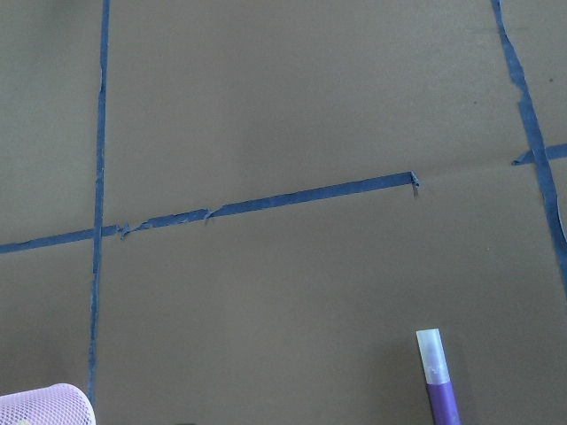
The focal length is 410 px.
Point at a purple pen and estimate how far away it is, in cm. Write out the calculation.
Location: (439, 387)
Edges: (426, 380), (448, 375)
Size in pixels = sqrt((448 - 426)^2 + (380 - 375)^2) = 23 px
Physical size: about 1.5 cm
Distance = focal length * physical size / size in pixels = 410 * 1.5 / 23 = 26.7 cm
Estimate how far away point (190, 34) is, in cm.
43.7
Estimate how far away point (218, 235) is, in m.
0.371
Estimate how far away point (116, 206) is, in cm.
41.4
